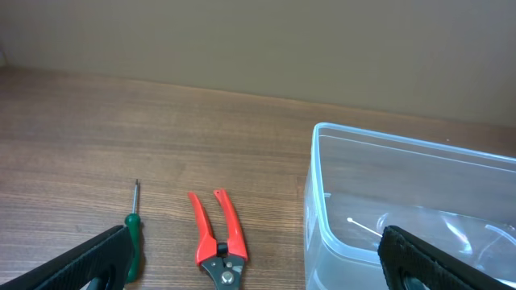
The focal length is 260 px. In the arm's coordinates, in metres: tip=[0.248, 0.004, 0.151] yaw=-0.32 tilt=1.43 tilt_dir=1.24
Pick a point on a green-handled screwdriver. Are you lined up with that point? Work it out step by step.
Green-handled screwdriver: pixel (133, 220)
Spot straight below the gripper: below the image
Error right in the image ≈ -0.111 m
Error up in the image ≈ 0.123 m
Image right, in the arm's axes = (cos(yaw), sin(yaw)) = (cos(-0.32), sin(-0.32)) = (0.949, -0.315)
Image up, in the arm's axes = (-sin(yaw), cos(yaw)) = (0.315, 0.949)
Move = error right * image right + error up * image up = -0.111 * (0.949, -0.315) + 0.123 * (0.315, 0.949) = (-0.067, 0.152) m
New position = tip + move = (0.248, 0.004) + (-0.067, 0.152) = (0.181, 0.156) m
Length of the move = sqrt((-0.067)^2 + 0.152^2) = 0.166 m
Lined up (within 0.02 m)? 0.166 >= 0.02, so no
